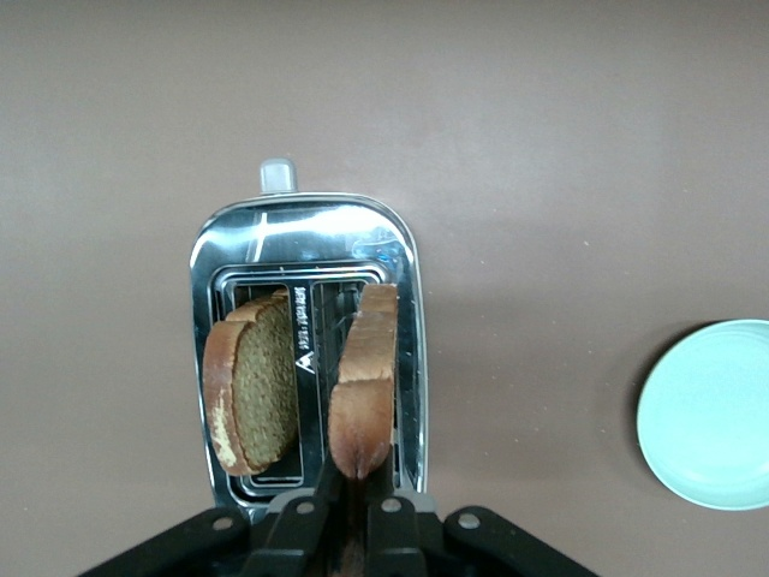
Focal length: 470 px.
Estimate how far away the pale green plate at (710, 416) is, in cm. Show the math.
True size ≈ 18.6 cm
Edge pixels: (702, 328), (702, 505)
Size in the image = 505 − 328 = 177 px
Depth = focal length × true size / size in the image = 470 × 18.6 / 177 = 49.4 cm
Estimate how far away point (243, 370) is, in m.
0.274
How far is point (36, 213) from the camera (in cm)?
48.8
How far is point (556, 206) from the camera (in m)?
0.463
